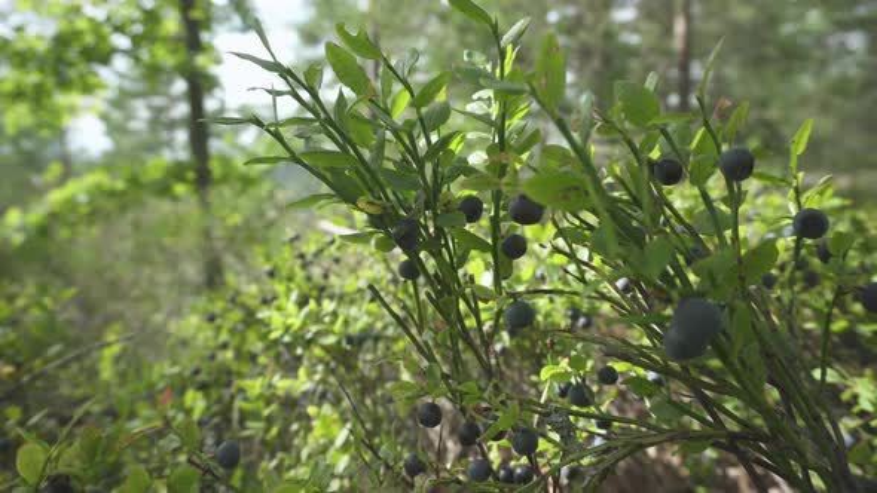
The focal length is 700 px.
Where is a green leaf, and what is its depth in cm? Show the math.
Position in the image: (550, 74)
Endpoints: (550, 34), (550, 113)
Size in the image = 113 − 34 = 79 px
Physical size ≈ 1.8 cm
Distance = focal length × physical size / size in the image = 700 × 1.8 / 79 = 15.9 cm
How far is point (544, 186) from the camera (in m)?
0.156
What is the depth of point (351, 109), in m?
0.198
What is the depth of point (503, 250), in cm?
21.2
